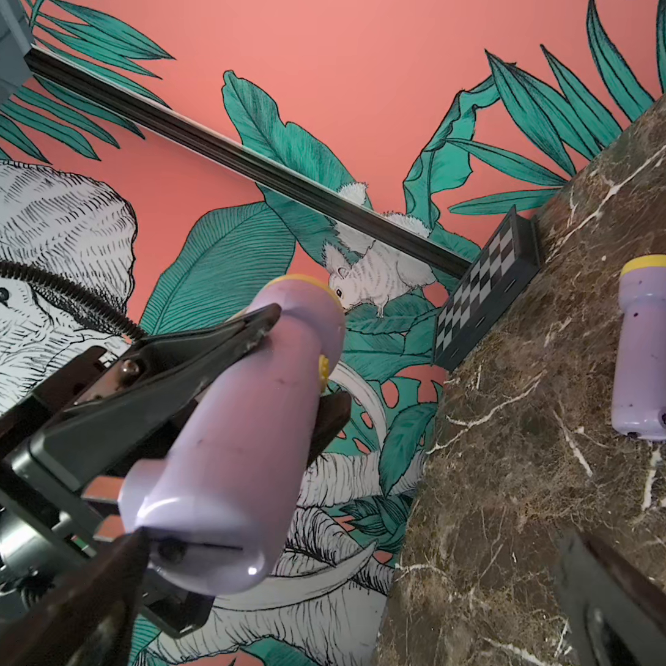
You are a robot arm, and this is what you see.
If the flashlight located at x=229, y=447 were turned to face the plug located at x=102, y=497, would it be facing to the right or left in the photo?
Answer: Left
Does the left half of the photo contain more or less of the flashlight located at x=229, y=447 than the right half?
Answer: More
